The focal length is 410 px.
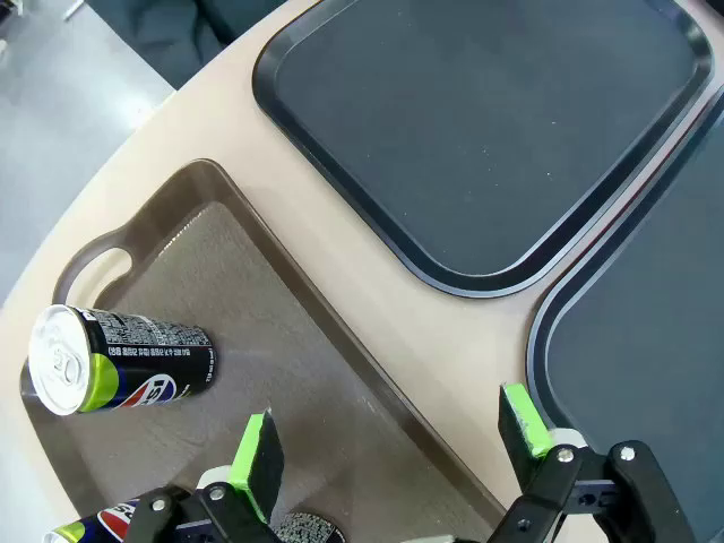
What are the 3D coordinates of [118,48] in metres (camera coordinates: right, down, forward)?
(-0.890, -0.837, 1.149)

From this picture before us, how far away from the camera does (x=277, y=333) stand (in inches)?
9.93

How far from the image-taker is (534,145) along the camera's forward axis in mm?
240

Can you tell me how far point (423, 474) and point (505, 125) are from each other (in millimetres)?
226

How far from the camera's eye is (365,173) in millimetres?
257

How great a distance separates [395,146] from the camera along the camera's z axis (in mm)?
256

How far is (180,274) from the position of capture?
0.27m

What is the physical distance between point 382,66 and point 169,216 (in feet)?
0.61

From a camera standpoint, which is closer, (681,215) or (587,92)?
(681,215)

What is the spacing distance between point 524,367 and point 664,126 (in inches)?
8.01

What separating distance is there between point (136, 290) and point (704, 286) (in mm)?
404

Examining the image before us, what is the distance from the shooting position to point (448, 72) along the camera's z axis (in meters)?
0.26

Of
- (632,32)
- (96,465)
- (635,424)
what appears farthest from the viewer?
(96,465)

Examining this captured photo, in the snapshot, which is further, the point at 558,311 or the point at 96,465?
the point at 96,465

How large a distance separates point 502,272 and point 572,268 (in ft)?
0.15

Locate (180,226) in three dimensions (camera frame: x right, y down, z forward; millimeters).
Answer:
(-130, -36, 275)

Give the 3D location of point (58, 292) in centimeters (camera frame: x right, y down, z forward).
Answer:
(-24.0, 1.2, 26.3)

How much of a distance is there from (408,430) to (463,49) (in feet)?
0.85

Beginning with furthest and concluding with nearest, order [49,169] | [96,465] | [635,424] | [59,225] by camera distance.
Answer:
[49,169] → [59,225] → [96,465] → [635,424]

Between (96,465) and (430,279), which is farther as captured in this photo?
(96,465)

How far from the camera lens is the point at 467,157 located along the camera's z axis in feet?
0.81

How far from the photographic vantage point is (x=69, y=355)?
5.79 inches

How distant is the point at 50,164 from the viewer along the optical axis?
44.30 inches
